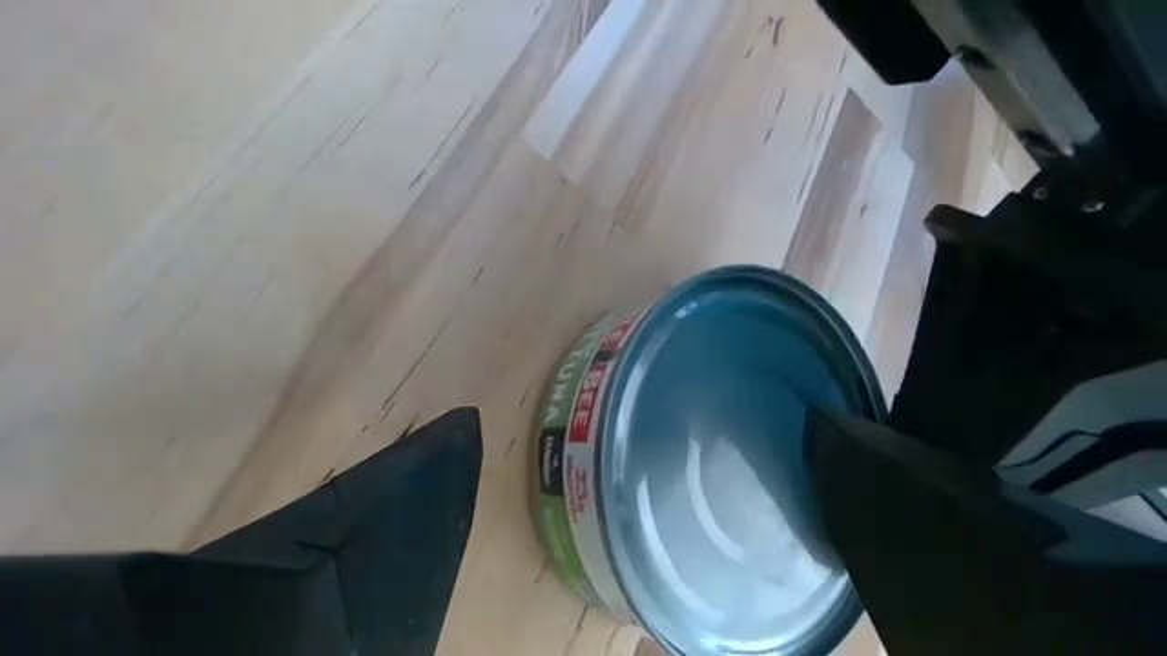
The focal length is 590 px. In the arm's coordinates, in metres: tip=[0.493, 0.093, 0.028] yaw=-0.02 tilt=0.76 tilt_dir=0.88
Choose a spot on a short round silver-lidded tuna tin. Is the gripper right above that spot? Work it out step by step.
Short round silver-lidded tuna tin: pixel (722, 463)
Where the gripper would land: (646, 428)
Error right in the picture ≈ 0.019 m
Error up in the picture ≈ -0.007 m
Picture right, in the arm's axes = (cos(yaw), sin(yaw)) = (cos(-0.02), sin(-0.02)) = (1.000, -0.020)
Picture up, in the arm's axes = (-sin(yaw), cos(yaw)) = (0.020, 1.000)
Move = error right * picture right + error up * picture up = 0.019 * (1.000, -0.020) + (-0.007) * (0.020, 1.000) = (0.019, -0.007) m
Target = tip + move = (0.493, 0.093) + (0.019, -0.007) = (0.512, 0.086) m
Distance to move = sqrt(0.019^2 + (-0.007)^2) = 0.02025 m
Lined up (within 0.02 m)? 0.02025 >= 0.02, so no
